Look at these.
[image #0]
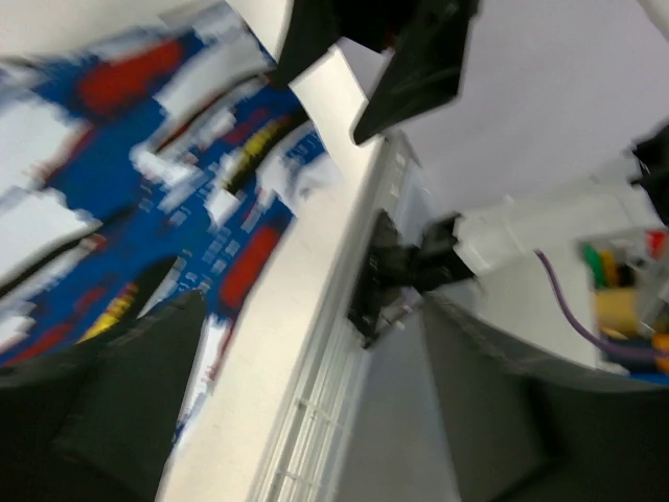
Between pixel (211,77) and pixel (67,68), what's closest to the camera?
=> pixel (67,68)
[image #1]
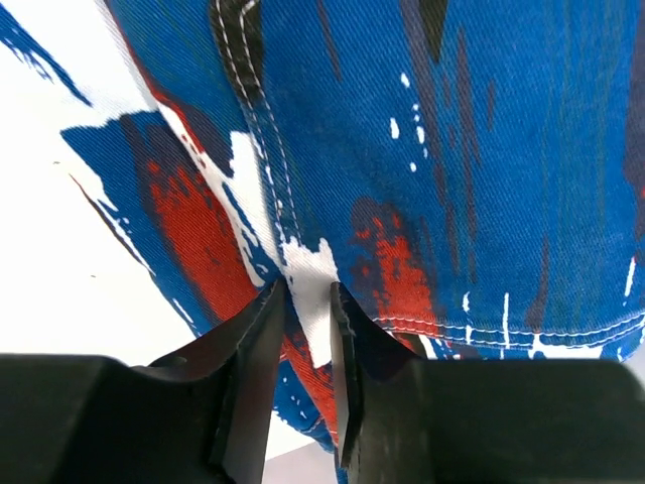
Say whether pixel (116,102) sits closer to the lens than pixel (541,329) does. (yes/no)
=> yes
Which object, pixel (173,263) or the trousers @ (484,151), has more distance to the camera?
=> pixel (173,263)
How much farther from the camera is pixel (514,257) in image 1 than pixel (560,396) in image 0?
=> 6.3 centimeters
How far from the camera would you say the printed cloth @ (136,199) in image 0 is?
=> 27.1 centimeters
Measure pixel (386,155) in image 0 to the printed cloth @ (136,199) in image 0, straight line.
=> 51.2 centimeters
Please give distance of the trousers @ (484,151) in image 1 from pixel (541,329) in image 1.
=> 7.3 centimeters
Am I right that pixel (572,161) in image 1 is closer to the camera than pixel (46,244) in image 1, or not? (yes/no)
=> yes
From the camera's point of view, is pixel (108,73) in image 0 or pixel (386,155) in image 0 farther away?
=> pixel (386,155) in image 0
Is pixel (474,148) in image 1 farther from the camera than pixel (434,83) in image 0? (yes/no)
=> no
